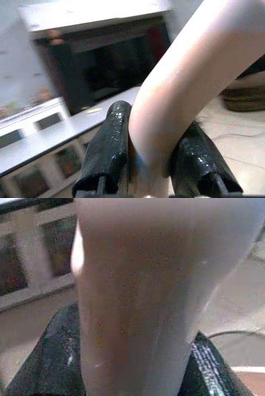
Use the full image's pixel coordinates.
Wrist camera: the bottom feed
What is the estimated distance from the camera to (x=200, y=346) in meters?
0.072

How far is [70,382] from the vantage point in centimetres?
6.4

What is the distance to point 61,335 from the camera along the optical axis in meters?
0.069

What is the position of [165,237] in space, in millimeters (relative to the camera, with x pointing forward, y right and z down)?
(51, 5, -9)

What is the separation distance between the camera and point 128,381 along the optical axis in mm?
59

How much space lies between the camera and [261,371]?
0.569 metres

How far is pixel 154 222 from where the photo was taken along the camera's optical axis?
1.98 inches

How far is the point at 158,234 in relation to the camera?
0.051 m

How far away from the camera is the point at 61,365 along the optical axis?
65mm

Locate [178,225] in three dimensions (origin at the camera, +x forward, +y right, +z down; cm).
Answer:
(5.1, 0.7, -1.0)

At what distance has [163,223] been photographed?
5.1 cm

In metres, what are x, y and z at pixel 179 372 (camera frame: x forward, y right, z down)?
(0.059, 0.008, 0.013)
